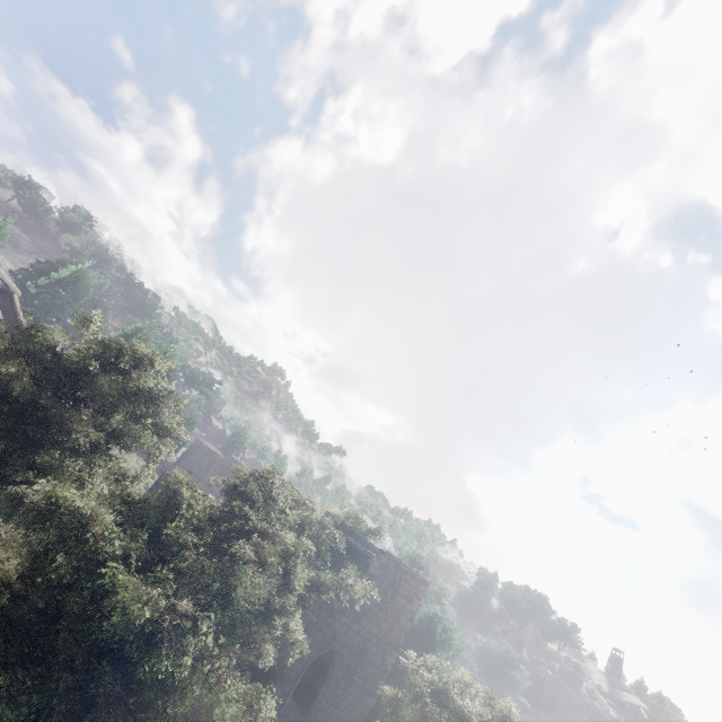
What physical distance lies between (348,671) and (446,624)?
16421 mm

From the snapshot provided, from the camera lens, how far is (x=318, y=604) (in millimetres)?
20031

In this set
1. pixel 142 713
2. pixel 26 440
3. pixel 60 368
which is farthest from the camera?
pixel 60 368

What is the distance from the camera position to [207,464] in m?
49.8

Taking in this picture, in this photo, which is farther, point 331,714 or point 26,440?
point 331,714

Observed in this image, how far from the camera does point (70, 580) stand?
7148mm

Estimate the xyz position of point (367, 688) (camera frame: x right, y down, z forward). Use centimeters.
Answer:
(35, 1834, 2020)

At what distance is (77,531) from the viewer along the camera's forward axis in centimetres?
778

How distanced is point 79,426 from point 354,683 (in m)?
19.8

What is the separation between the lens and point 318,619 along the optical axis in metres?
19.6

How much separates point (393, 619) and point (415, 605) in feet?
5.49

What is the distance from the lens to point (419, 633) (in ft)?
107

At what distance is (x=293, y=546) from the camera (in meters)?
11.6

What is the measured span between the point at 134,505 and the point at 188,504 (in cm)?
130

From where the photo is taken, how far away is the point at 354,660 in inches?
793

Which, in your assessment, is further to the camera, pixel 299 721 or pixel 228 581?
pixel 299 721

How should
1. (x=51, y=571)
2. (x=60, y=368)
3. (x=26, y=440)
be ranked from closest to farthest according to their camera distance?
(x=51, y=571), (x=26, y=440), (x=60, y=368)

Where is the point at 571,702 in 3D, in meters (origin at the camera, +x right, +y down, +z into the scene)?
(44.59, 72.32, 76.50)

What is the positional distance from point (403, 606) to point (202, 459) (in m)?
36.9

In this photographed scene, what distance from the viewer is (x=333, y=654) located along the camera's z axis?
19.7m

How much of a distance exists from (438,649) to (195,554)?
104ft

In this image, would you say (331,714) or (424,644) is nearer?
(331,714)

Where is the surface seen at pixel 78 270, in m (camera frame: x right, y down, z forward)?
(-30.21, -9.71, 38.59)
